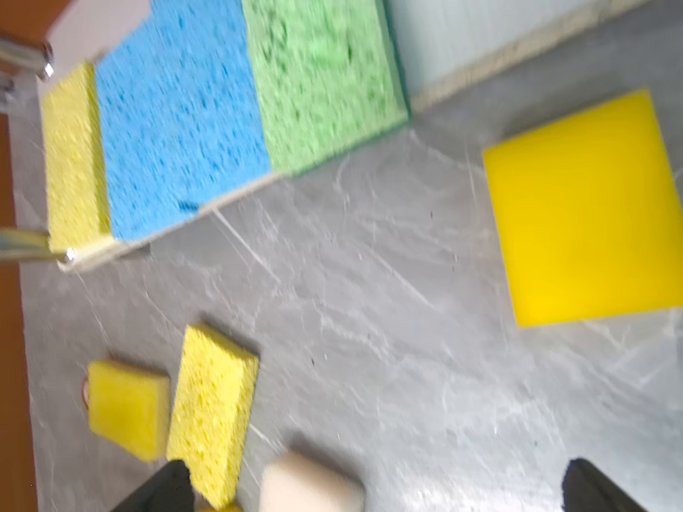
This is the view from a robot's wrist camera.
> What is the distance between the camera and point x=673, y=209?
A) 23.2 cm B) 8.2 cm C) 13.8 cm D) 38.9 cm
C)
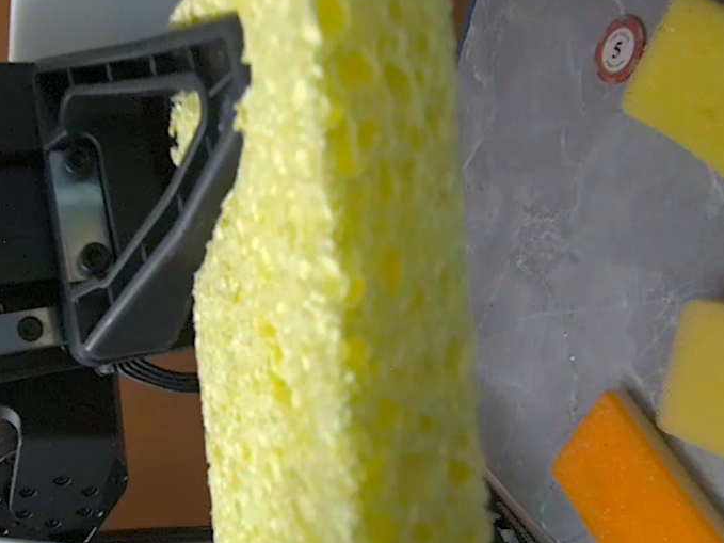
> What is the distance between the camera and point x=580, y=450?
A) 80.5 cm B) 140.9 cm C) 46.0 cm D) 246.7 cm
C)
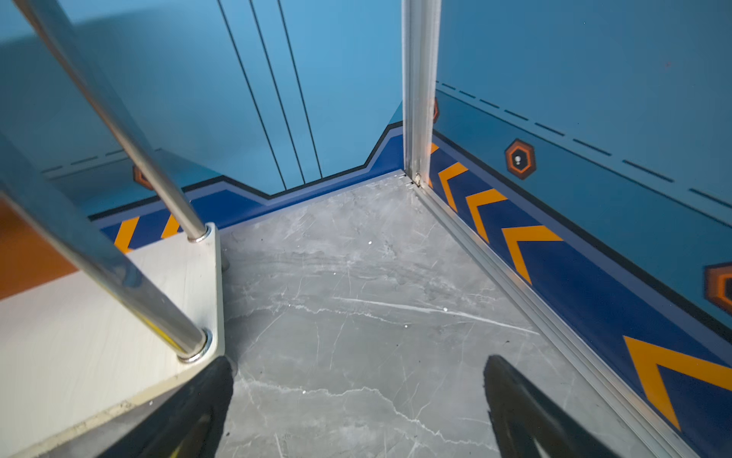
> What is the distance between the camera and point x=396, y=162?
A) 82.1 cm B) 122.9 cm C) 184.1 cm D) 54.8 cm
D)
